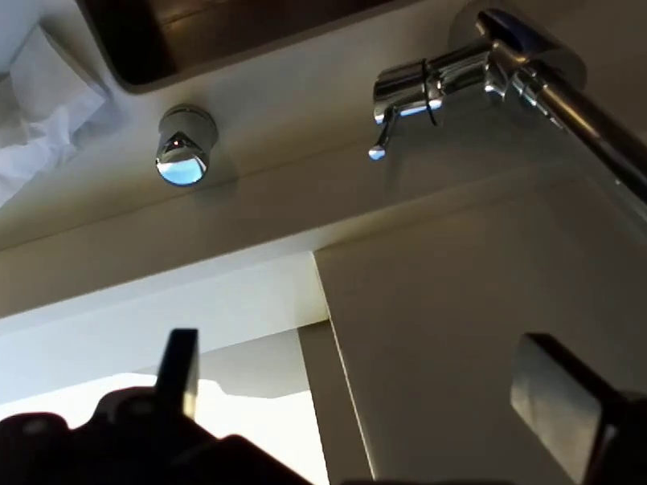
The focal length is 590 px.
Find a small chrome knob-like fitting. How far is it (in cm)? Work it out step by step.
Position in the image: (189, 135)
Opposite edges: (159, 143), (211, 147)
Span in pixels = sqrt((211 - 159)**2 + (147 - 143)**2) = 52 px
True span ~ 4.0 cm
Depth = focal length * true span / span in pixels = 590 * 4.0 / 52 = 45.4 cm
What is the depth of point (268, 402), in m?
0.901
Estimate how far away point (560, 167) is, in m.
0.420
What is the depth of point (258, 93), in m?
0.471
